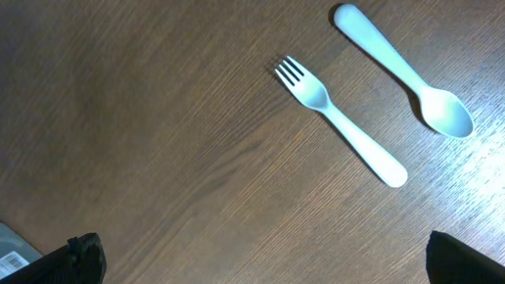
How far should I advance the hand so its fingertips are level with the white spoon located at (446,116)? 19.4 cm
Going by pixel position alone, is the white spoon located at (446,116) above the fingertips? yes
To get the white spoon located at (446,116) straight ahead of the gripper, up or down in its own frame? down
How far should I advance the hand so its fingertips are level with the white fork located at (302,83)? 21.3 cm
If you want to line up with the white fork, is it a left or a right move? right
